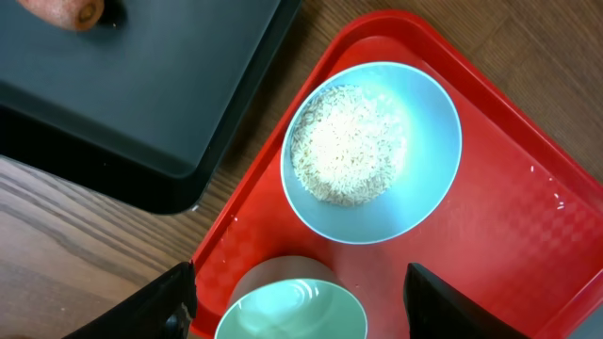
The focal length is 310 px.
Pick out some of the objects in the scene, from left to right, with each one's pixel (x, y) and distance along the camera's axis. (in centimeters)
1. black baking tray: [139, 108]; 20.4 cm
2. mint green cup: [284, 297]; 27.5 cm
3. white rice: [349, 147]; 22.2 cm
4. light blue bowl: [431, 119]; 21.1 cm
5. red plastic tray: [518, 232]; 29.6 cm

